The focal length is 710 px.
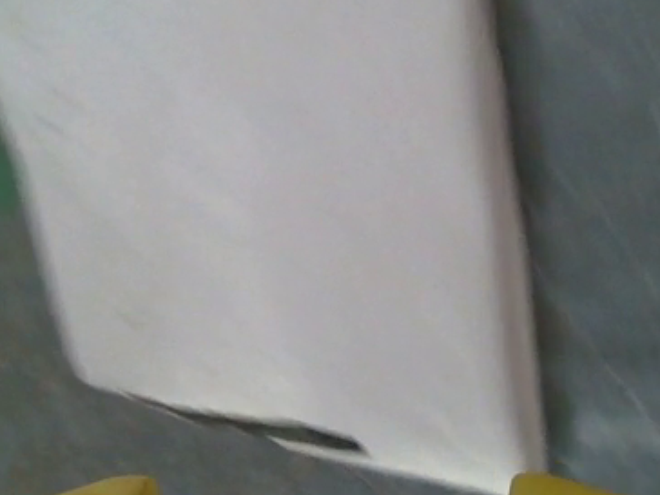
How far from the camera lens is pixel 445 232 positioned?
0.174 metres

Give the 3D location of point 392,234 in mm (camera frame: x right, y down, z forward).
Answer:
(16, -3, 185)

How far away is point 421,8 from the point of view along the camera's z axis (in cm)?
15.9

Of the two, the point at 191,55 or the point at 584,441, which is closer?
the point at 584,441

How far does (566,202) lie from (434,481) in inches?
3.93

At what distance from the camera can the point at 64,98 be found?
0.817ft

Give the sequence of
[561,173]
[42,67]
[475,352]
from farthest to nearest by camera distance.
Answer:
[42,67]
[475,352]
[561,173]

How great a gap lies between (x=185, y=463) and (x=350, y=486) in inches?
3.98

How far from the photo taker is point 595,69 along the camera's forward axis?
14.8 cm

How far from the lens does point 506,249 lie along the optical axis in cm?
17.0

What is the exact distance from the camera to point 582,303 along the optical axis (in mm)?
167

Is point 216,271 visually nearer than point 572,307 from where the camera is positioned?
No

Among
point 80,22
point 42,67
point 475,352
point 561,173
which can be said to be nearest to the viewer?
point 561,173

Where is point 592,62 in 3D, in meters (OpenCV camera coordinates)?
(0.055, -0.039, 0.148)

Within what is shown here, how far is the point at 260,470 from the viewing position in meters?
0.278

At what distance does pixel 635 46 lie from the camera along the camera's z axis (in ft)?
0.463

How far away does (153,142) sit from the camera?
229 mm

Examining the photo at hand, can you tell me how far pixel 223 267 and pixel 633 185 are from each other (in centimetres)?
13.2

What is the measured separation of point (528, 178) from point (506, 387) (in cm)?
5.4

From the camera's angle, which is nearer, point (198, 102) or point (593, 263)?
point (593, 263)

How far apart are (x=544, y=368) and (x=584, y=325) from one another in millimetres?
18

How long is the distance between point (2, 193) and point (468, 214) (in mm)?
267

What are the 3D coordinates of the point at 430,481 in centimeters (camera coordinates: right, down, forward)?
(3.1, 7.2, 21.8)
